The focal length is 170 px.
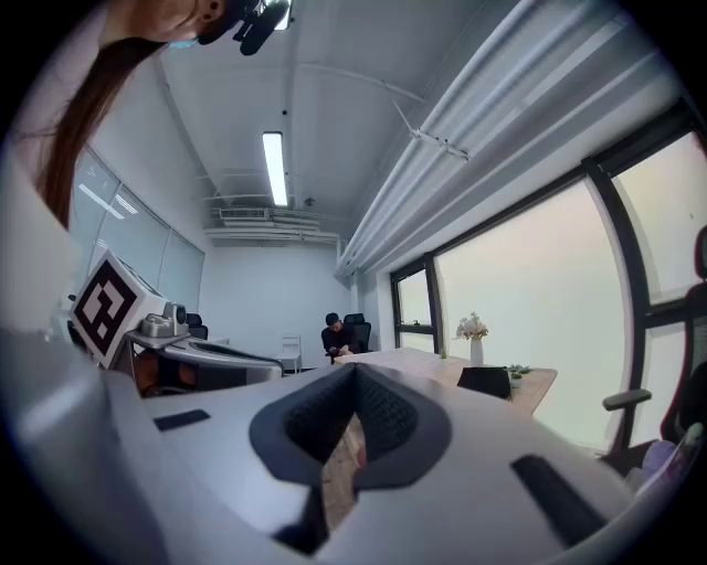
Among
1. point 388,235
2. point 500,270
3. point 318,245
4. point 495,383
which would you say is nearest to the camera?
point 495,383

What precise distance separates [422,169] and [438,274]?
1.16 m

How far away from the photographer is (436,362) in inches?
41.66

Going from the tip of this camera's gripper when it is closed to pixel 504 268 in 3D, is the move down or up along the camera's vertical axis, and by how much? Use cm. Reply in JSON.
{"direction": "up", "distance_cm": 16.7}

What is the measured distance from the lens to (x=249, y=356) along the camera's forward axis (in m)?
0.13

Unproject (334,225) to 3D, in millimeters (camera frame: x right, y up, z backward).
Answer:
(-480, 1244, -3491)

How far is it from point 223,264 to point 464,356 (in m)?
4.39

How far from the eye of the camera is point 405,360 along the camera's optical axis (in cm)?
123.0

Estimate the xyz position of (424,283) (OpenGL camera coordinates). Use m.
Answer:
(0.859, 0.001, -2.022)

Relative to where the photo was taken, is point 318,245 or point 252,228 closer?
point 252,228

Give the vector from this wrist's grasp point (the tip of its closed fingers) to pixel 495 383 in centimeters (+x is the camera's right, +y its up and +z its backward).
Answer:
(63.4, -40.1, -45.2)

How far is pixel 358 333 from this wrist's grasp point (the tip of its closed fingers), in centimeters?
252.5

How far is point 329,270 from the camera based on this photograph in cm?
359.6

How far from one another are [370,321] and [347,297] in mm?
883

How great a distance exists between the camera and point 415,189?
1.14 m

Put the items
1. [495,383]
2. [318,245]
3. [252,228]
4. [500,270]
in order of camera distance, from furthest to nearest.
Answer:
[318,245] > [252,228] > [500,270] > [495,383]

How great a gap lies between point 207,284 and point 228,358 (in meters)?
4.04

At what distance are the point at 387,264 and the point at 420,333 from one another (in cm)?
105.7

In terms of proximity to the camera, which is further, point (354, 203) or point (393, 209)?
point (354, 203)

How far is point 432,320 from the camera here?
176.5cm

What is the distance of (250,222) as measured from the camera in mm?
2828

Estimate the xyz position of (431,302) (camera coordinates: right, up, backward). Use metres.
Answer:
(0.846, -0.224, -1.796)

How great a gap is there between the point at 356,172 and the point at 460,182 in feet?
6.05

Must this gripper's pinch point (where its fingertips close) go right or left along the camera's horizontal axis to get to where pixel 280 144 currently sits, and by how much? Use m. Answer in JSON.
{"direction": "left", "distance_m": 0.783}

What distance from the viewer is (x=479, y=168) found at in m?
0.87

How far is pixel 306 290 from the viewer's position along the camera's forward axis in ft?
11.11
